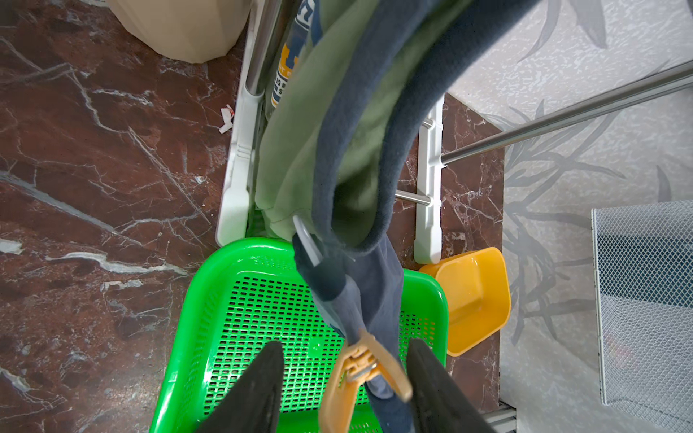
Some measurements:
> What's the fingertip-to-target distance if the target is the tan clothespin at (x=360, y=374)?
Estimated at 18 millimetres.
